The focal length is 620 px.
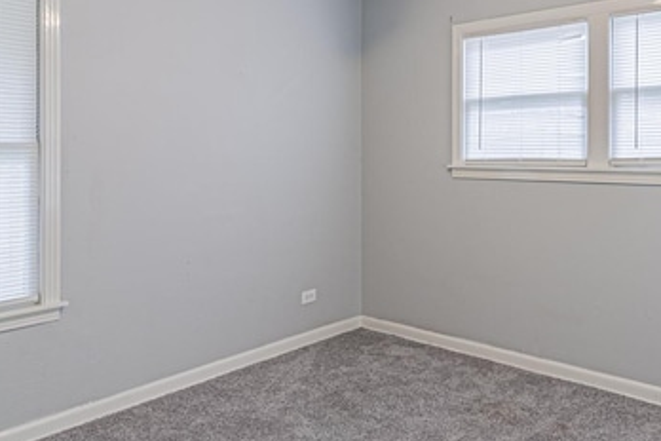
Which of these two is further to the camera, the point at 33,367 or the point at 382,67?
the point at 382,67

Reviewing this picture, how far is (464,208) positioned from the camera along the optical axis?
156 inches

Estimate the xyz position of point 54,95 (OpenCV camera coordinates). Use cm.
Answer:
(-126, -58, 292)

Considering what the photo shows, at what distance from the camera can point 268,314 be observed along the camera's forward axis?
4007mm

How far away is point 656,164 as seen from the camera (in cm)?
310

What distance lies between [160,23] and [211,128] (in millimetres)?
628

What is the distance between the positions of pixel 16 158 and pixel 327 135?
2009 millimetres

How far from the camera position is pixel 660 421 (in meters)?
2.97

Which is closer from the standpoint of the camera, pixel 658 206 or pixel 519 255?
pixel 658 206

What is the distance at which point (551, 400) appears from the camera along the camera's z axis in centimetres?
325

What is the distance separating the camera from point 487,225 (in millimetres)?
3858

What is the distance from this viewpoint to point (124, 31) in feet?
10.4

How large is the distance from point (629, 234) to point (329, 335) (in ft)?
6.93

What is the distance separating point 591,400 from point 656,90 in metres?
1.66

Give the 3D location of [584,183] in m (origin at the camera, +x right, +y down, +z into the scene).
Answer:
(1.43, -0.21, 3.38)

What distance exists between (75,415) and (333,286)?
6.15 feet

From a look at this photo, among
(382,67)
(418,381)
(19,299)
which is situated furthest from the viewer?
(382,67)

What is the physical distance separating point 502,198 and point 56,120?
250 centimetres

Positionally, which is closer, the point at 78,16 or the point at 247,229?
the point at 78,16

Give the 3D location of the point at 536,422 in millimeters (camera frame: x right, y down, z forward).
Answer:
(1009, 981, 2998)

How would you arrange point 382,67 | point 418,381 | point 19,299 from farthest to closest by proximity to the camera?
point 382,67 > point 418,381 > point 19,299

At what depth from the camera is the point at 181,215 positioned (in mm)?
3493

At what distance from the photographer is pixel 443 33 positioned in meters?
3.96
